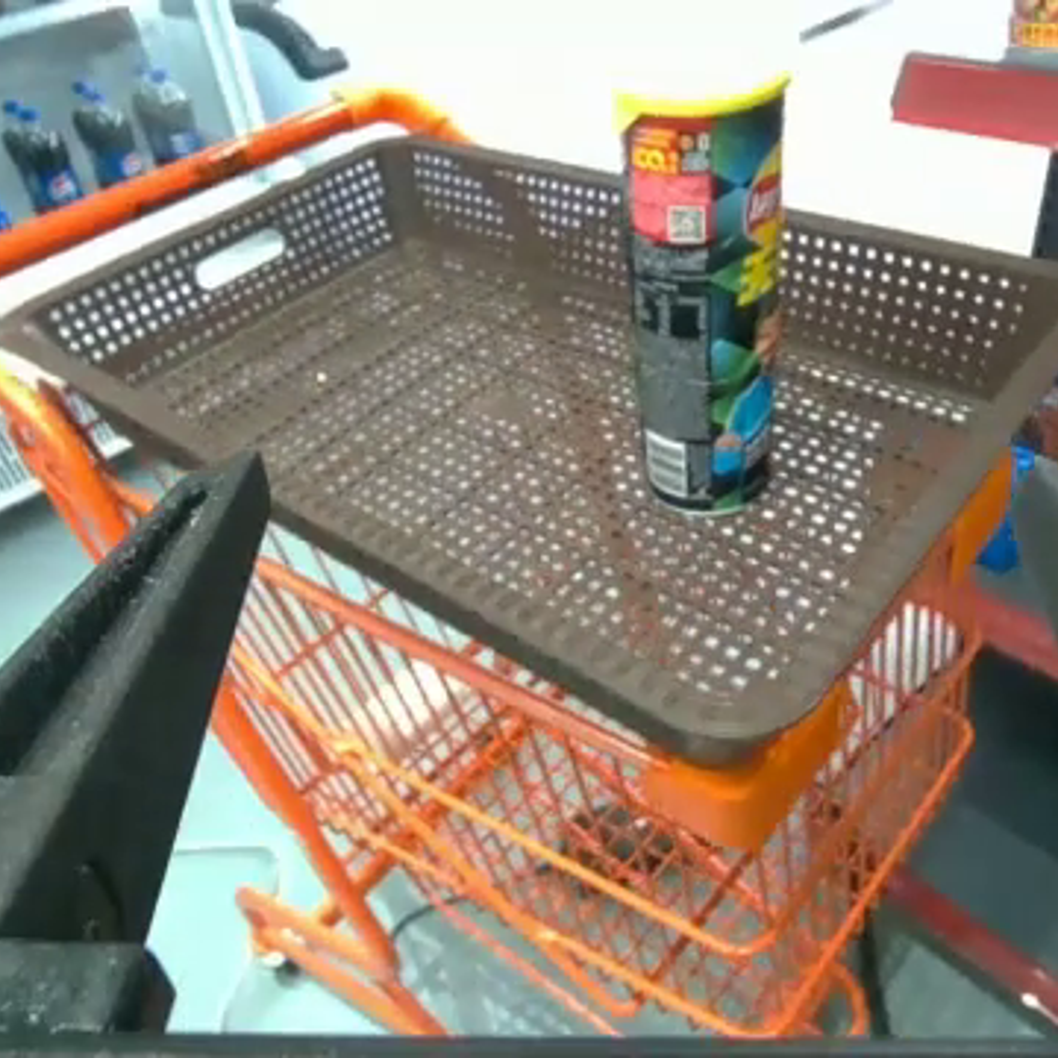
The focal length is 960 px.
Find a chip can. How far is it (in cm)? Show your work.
Position in the image: (703, 207)
Edges: (633, 293), (777, 293)
Span in the image = 777 - 633 = 144 px
Physical span ≈ 6.2 cm
Depth = focal length × physical span / span in the image = 960 × 6.2 / 144 = 41.3 cm
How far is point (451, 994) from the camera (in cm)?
121.6
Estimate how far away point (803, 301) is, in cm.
59.1
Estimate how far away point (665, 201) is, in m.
0.38
